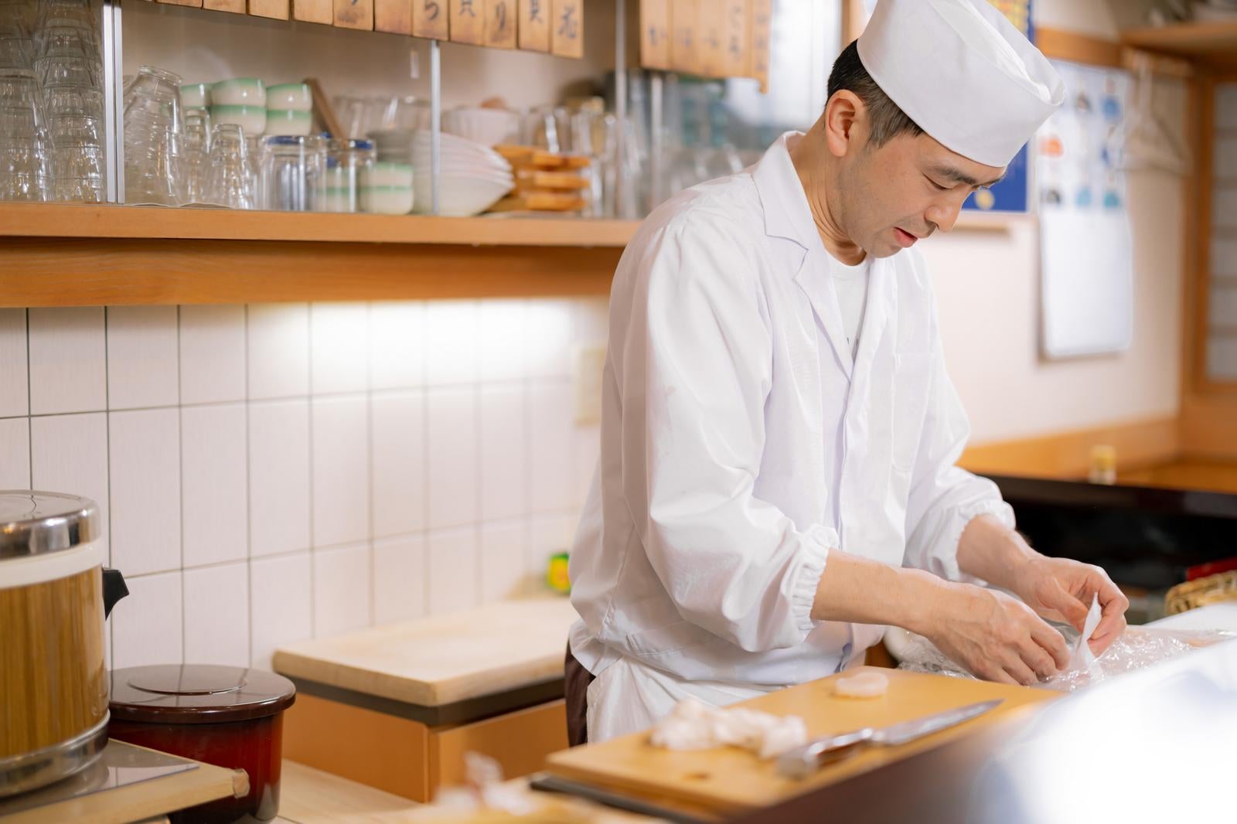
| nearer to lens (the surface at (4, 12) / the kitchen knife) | the kitchen knife |
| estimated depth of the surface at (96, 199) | 2.73 meters |
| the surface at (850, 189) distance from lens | 2.58 meters |
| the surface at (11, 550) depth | 2.36 meters |
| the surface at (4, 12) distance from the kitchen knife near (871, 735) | 1.50 meters |
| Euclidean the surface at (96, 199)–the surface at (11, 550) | 0.57 meters |
